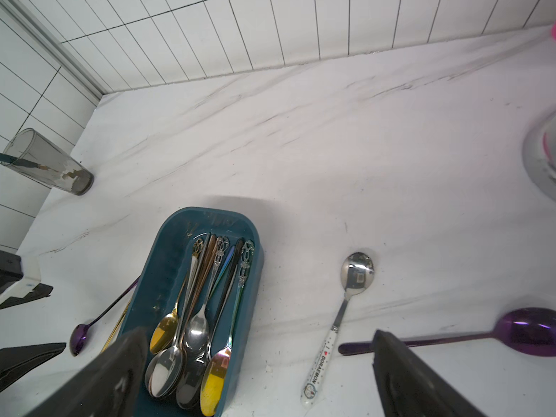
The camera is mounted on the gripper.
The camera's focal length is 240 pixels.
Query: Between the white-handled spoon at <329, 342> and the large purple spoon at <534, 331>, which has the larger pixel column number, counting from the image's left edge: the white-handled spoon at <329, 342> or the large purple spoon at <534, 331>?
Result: The large purple spoon.
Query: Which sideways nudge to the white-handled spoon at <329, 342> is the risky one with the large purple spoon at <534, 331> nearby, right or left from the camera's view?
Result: Right.
